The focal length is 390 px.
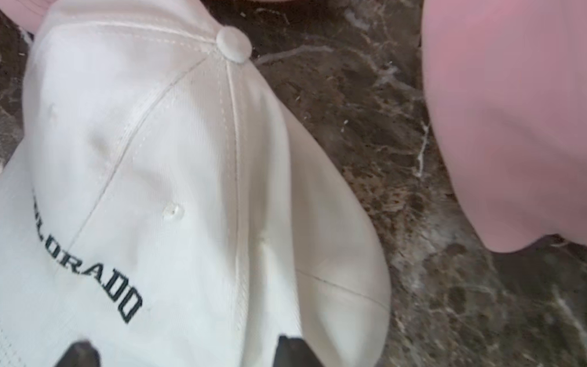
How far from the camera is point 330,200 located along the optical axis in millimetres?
171

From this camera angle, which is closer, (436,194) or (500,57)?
(500,57)

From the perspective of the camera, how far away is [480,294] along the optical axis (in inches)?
8.14

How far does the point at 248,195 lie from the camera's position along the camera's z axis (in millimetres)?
139

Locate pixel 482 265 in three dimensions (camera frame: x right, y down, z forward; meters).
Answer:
(0.079, 0.032, 0.207)

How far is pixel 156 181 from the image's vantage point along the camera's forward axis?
0.131 meters

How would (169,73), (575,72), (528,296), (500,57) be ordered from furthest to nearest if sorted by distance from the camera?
(528,296) → (500,57) → (575,72) → (169,73)

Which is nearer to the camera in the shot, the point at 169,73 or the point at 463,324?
the point at 169,73

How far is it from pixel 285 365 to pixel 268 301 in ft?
0.188

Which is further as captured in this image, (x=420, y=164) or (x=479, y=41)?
(x=420, y=164)

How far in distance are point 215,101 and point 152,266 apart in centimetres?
6.9

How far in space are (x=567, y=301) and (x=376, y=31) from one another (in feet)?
0.446

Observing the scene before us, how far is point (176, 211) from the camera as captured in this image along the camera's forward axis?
136mm

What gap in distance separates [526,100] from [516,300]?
3.40 inches

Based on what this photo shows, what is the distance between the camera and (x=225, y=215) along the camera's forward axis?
0.445 ft

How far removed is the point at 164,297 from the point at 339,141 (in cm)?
11.2

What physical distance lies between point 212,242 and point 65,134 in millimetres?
66

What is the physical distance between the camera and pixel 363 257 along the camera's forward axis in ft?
0.580

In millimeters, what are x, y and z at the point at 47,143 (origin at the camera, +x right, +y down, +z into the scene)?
(-96, -14, 134)

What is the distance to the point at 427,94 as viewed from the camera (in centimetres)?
19.7

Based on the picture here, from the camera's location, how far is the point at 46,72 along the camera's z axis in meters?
0.131

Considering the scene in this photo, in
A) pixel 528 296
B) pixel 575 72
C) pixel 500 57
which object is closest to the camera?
pixel 575 72

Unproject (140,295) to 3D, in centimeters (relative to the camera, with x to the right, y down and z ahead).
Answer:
(-6.8, 4.7, 16.7)
